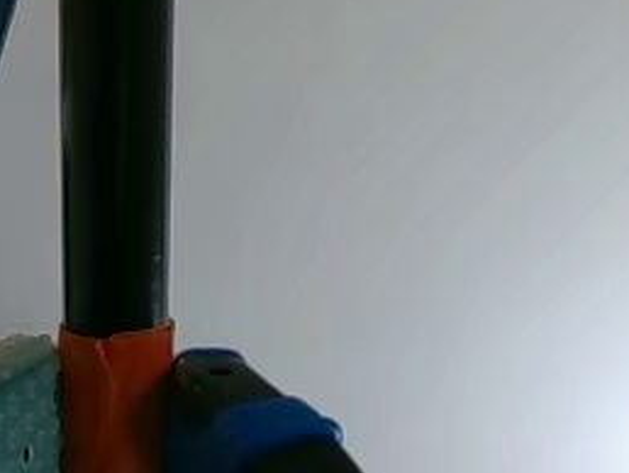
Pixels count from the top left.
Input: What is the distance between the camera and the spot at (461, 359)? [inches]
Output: about 62.0 in
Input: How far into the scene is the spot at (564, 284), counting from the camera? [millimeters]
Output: about 1410 mm
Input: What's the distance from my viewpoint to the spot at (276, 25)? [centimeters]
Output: about 120.5 cm
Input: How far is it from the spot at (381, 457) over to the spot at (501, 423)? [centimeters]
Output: about 26.3 cm
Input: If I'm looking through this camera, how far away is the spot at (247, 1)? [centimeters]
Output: about 119.0 cm
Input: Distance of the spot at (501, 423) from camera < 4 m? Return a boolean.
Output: true
